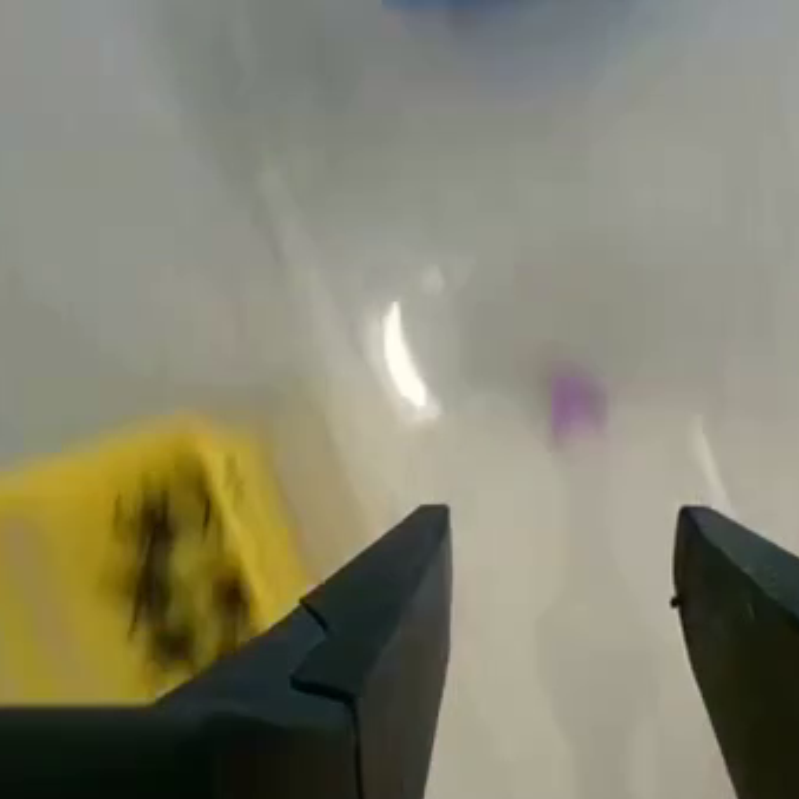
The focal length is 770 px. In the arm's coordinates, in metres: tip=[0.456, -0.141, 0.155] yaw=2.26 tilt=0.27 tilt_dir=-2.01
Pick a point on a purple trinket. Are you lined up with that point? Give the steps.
Purple trinket: pixel (571, 404)
Spot straight below the gripper: (594, 422)
Error right in the image ~ -0.008 m
Error up in the image ~ 0.006 m
Image right, in the arm's axes = (cos(yaw), sin(yaw)) = (cos(2.26), sin(2.26)) = (-0.636, 0.772)
Image up, in the arm's axes = (-sin(yaw), cos(yaw)) = (-0.772, -0.636)
Move = error right * image right + error up * image up = -0.008 * (-0.636, 0.772) + 0.006 * (-0.772, -0.636) = (0.000, -0.010) m
New position = tip + move = (0.456, -0.141) + (0.000, -0.010) = (0.456, -0.151) m
Length of the move = sqrt(0.000**2 + (-0.010)**2) = 0.010 m
Lined up (within 0.02 m)? 0.010 < 0.02, so yes
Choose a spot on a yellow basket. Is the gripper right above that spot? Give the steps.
Yellow basket: pixel (90, 555)
Spot straight below the gripper: (594, 422)
Error right in the image ~ -0.179 m
Error up in the image ~ -0.049 m
Image right, in the arm's axes = (cos(yaw), sin(yaw)) = (cos(2.26), sin(2.26)) = (-0.636, 0.772)
Image up, in the arm's axes = (-sin(yaw), cos(yaw)) = (-0.772, -0.636)
Move = error right * image right + error up * image up = -0.179 * (-0.636, 0.772) + (-0.049) * (-0.772, -0.636) = (0.152, -0.107) m
New position = tip + move = (0.456, -0.141) + (0.152, -0.107) = (0.608, -0.248) m
Length of the move = sqrt(0.152**2 + (-0.107)**2) = 0.186 m
Lined up (within 0.02 m)? 0.186 >= 0.02, so no
